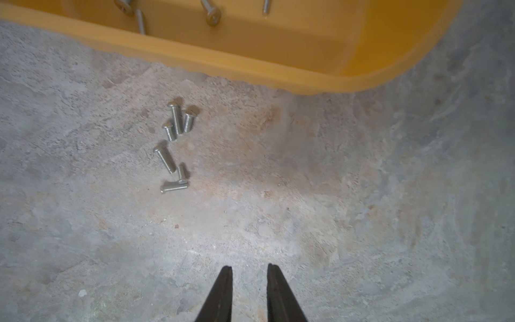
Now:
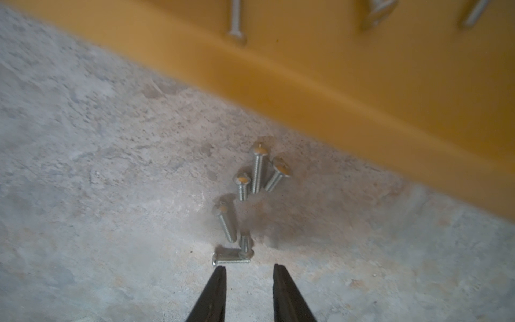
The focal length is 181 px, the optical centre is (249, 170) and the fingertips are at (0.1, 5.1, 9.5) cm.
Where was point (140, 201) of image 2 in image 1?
[110, 157]
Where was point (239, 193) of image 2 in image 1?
[168, 135]
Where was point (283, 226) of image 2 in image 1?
[205, 157]
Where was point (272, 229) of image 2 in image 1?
[198, 161]
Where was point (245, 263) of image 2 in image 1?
[185, 190]
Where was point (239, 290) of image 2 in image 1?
[187, 215]
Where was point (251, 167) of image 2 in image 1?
[172, 117]
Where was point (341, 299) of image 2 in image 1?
[262, 210]
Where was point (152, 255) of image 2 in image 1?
[122, 197]
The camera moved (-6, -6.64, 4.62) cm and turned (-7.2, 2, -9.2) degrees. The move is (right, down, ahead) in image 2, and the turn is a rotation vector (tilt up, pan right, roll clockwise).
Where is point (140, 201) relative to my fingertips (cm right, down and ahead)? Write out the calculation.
Same point in image 1: (110, 157)
Lens distortion: small
Corrected for the turn = (110, 157) rotated by (7.2, -2, 9.2) degrees = (102, 109)
Disparity in y = 109 - 201 = -92 px
Pixels from centre = 109 - 170 = -61 px
Depth = (focal length · move down - pixels from centre · move ahead) / disparity = (181 · (-6.64) - (-61) · 4.62) / (-92) = (-1201.84 - (-281.82)) / (-92) = -920.02 / (-92) = 10.0 cm
Right of the camera = (x - centre x) · depth / focal length = (140 - 249) · 10.0 / 181 = -6.0 cm
Down from the camera = (y - centre y) · depth / focal length = (201 - 170) · 10.0 / 181 = 1.7 cm
From the fingertips = (right, down, depth) - fingertips = (-6.0, 1.7, 10.0) - (0.1, 5.1, 9.5) = (-6.1, -3.4, 0.5) cm
Between the fingers? no
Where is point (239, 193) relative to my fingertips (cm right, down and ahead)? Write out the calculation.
Same point in image 1: (168, 135)
Lens distortion: small
Corrected for the turn = (168, 135) rotated by (7.2, -2, 9.2) degrees = (166, 96)
Disparity in y = 96 - 193 = -97 px
Pixels from centre = 96 - 170 = -74 px
Depth = (focal length · move down - pixels from centre · move ahead) / disparity = (181 · (-6.64) - (-74) · 4.62) / (-97) = (-1201.84 - (-341.88)) / (-97) = -859.96 / (-97) = 8.9 cm
Right of the camera = (x - centre x) · depth / focal length = (239 - 249) · 8.9 / 181 = -0.5 cm
Down from the camera = (y - centre y) · depth / focal length = (193 - 170) · 8.9 / 181 = 1.1 cm
From the fingertips = (right, down, depth) - fingertips = (-0.5, 1.1, 8.9) - (0.1, 5.1, 9.5) = (-0.6, -4.0, -0.6) cm
Between the fingers? no
